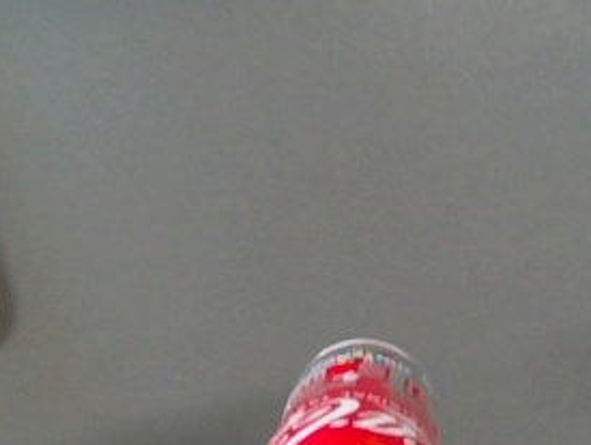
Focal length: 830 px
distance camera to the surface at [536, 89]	50.6 cm.
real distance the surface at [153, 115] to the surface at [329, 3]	12.3 cm.
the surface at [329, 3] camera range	50.4 cm.
